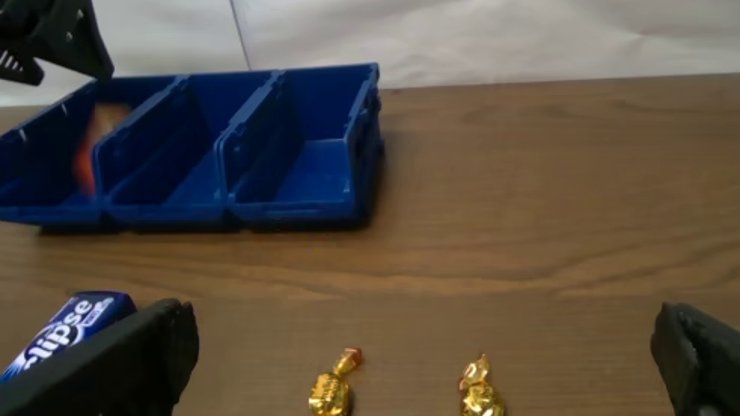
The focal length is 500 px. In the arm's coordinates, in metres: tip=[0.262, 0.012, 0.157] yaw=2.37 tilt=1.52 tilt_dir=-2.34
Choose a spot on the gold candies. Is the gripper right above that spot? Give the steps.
Gold candies: pixel (332, 395)
Going straight down, the gripper lands: below the picture
Offset right in the picture ≈ -0.067 m
Offset up in the picture ≈ 0.084 m
Picture right, in the arm's axes = (cos(yaw), sin(yaw)) = (cos(2.37), sin(2.37)) = (-0.717, 0.697)
Picture up, in the arm's axes = (-sin(yaw), cos(yaw)) = (-0.697, -0.717)
Move = offset right * picture right + offset up * picture up = -0.067 * (-0.717, 0.697) + 0.084 * (-0.697, -0.717) = (-0.011, -0.107) m
Target = tip + move = (0.262, 0.012) + (-0.011, -0.107) = (0.251, -0.095) m
Distance to move = sqrt((-0.011)^2 + (-0.107)^2) = 0.108 m
Lined up (within 0.02 m)? 0.108 >= 0.02, so no
